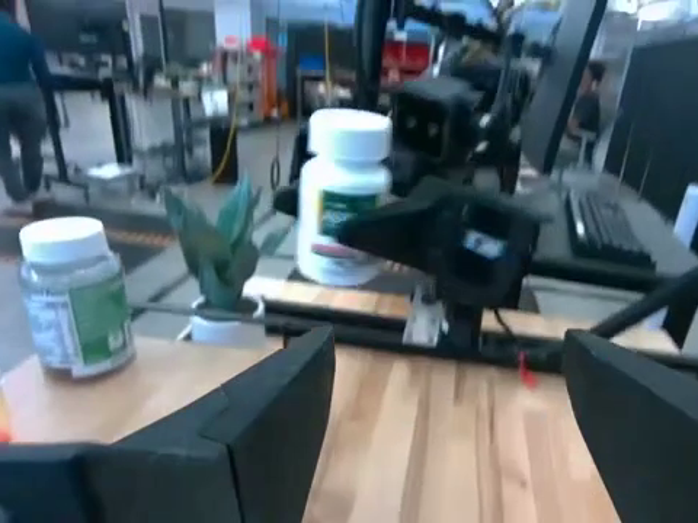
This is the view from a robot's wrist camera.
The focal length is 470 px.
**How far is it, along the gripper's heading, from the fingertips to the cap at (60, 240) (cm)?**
20.5 cm.

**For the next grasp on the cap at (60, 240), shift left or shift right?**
Left.

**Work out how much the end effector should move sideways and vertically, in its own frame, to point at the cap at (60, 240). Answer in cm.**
Left by 24.7 cm and down by 3.6 cm.

